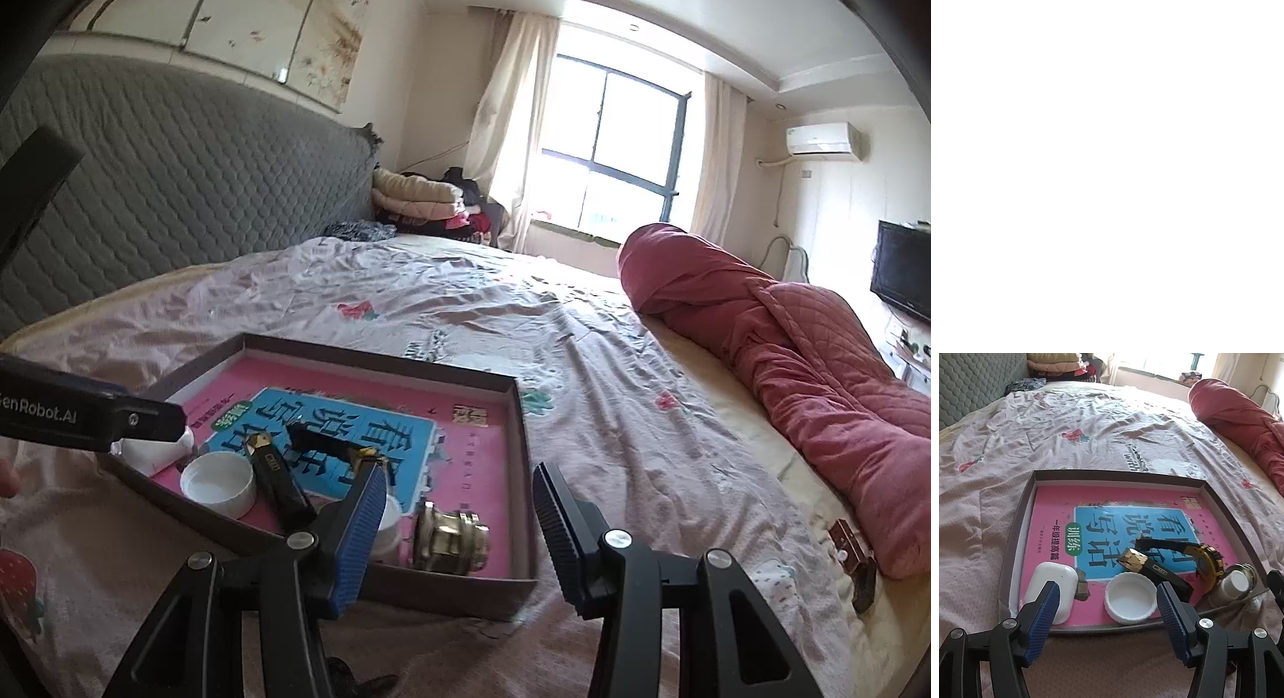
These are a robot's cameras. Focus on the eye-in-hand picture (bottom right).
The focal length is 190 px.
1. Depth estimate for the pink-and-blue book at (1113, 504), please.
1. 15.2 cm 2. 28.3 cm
2
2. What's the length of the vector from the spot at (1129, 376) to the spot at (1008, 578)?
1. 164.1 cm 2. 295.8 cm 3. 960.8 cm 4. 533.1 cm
2
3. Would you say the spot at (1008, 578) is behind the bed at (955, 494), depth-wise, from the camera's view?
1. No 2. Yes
1
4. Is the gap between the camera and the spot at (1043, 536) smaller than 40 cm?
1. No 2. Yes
2
